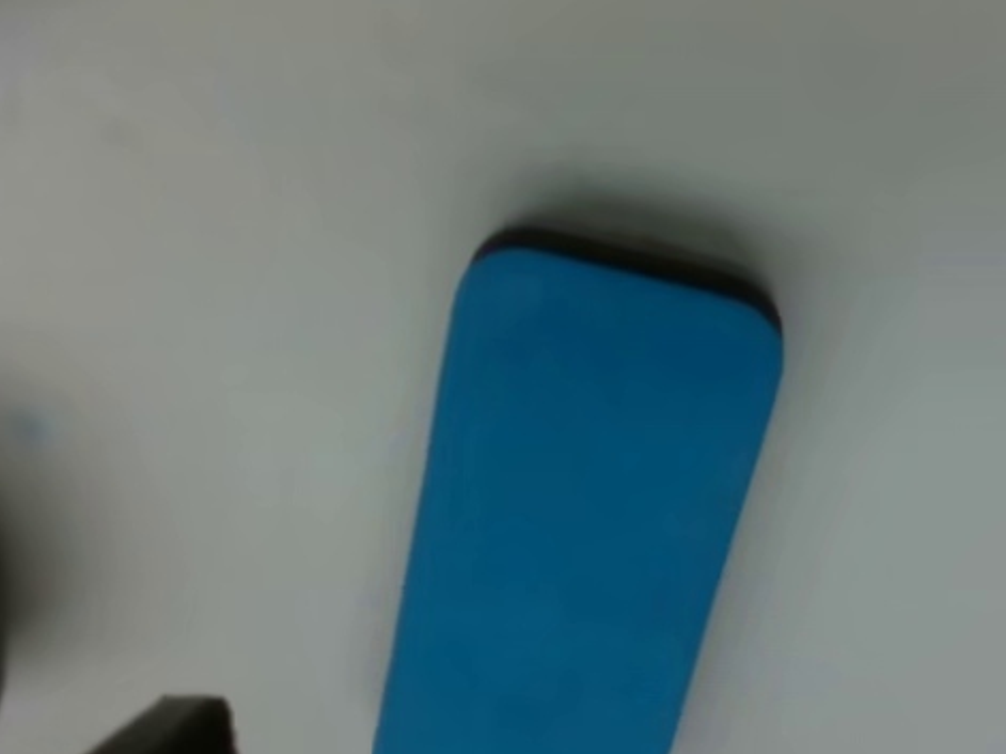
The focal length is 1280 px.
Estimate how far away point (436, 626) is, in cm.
22.9
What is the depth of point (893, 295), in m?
0.222
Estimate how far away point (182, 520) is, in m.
0.236
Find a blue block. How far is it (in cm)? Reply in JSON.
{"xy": [609, 377], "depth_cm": 21.1}
